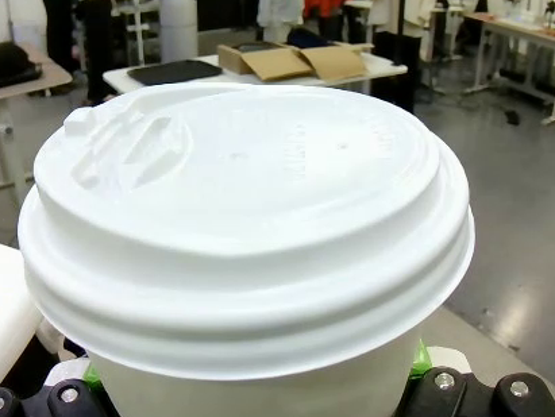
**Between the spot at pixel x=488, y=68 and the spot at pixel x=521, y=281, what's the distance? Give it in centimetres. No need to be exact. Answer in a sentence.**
Measured in 3D, the distance from the spot at pixel x=488, y=68 to the spot at pixel x=521, y=281 is 377 centimetres.

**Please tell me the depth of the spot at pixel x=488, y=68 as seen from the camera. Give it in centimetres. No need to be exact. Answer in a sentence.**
The camera sees the spot at pixel x=488, y=68 at a depth of 517 centimetres.

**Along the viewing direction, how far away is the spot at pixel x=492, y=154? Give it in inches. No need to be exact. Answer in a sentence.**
The z-distance from the camera to the spot at pixel x=492, y=154 is 135 inches.

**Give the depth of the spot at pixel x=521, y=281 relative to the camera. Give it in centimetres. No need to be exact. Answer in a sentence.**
The depth of the spot at pixel x=521, y=281 is 219 centimetres.

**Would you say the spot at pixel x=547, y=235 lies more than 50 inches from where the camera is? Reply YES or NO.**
YES

